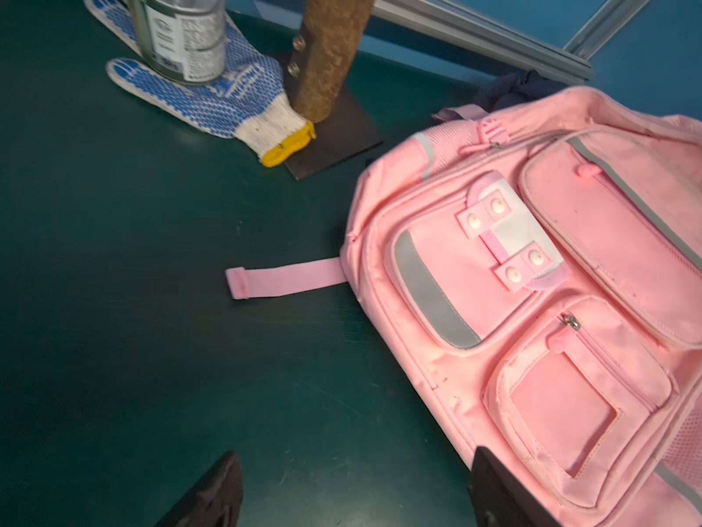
<question>Turned upside down, would this picture show the blue-dotted glove @ (213, 100) on the gripper's right?</question>
<answer>Yes</answer>
<question>Hooking the backpack @ (579, 297) and towing it rightward across the picture would take it which way, toward the centre or away from the centre?</question>
<answer>Away from the centre</answer>
<question>For 'the gripper does not have the tin can @ (182, 36) on its ___ side' to be accurate in the camera view, which word goes in the blank, left or right?</question>
<answer>Right</answer>
